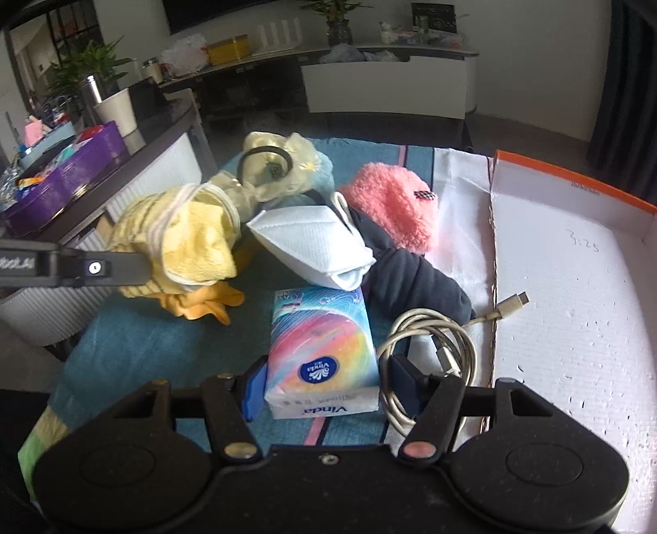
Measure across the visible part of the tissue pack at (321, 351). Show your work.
True size ≈ 4.3 cm
Opposite edges: (269, 353), (375, 350)
Size in pixels = √((375 - 269)² + (353 - 350)²) = 106 px
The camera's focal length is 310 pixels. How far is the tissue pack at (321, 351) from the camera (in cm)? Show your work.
Distance from the camera = focal length × true size / size in pixels = 310 × 4.3 / 106 = 12.6 cm
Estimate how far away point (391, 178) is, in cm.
21.9
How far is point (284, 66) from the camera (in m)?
1.07
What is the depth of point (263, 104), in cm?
127.8
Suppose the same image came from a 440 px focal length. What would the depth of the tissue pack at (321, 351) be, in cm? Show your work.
Distance from the camera = focal length × true size / size in pixels = 440 × 4.3 / 106 = 17.8 cm
